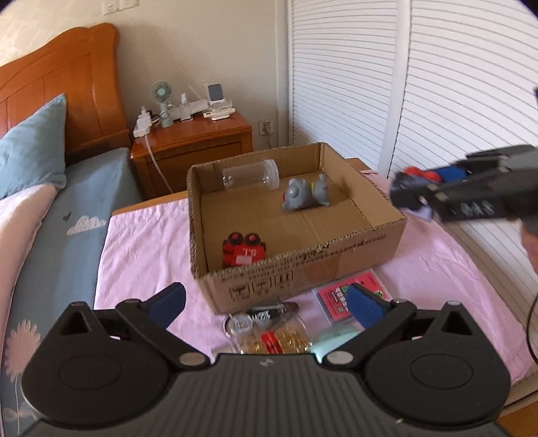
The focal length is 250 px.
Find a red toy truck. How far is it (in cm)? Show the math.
Position in the image: (244, 250)
Edges: (222, 250), (265, 249)
Apparent size = √((265 - 222)² + (250 - 249)²) = 43 px
Real size ≈ 5.2 cm
Depth = focal length × real size / apparent size = 250 × 5.2 / 43 = 30.2 cm
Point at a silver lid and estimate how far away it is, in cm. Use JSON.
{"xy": [241, 324], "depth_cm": 25.9}
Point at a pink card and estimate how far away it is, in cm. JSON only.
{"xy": [333, 303], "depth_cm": 27.3}
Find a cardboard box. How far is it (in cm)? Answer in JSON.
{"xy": [303, 269], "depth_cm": 26.2}
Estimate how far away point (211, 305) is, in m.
0.258
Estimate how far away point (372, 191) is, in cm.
33.2
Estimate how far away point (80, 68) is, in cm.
67.3
